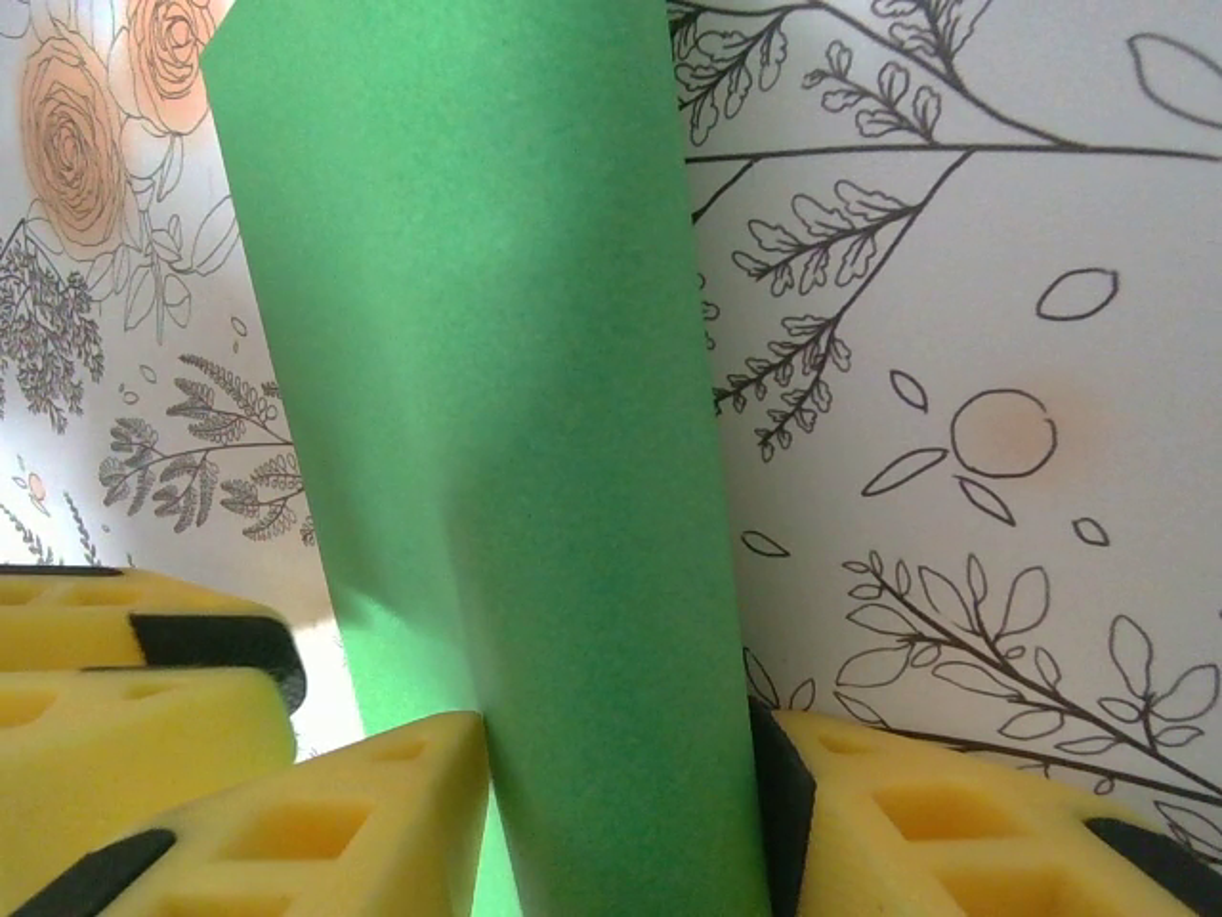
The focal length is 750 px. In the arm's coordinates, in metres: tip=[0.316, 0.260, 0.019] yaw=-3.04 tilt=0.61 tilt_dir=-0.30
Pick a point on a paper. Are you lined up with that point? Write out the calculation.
Paper: at (480, 344)
Going straight down, the gripper lands at: (626, 742)
Offset right in the picture ≈ -0.007 m
Offset up in the picture ≈ 0.050 m
Picture right, in the arm's axes = (cos(yaw), sin(yaw)) = (cos(-3.04), sin(-3.04)) = (-0.995, -0.101)
Picture up, in the arm's axes = (-sin(yaw), cos(yaw)) = (0.101, -0.995)
Move = offset right * picture right + offset up * picture up = -0.007 * (-0.995, -0.101) + 0.050 * (0.101, -0.995) = (0.012, -0.049) m
Goal = tip + move = (0.316, 0.260) + (0.012, -0.049) = (0.328, 0.211) m
Length of the move = sqrt(0.012^2 + (-0.049)^2) = 0.050 m
Lined up (within 0.02 m)? 0.050 >= 0.02, so no
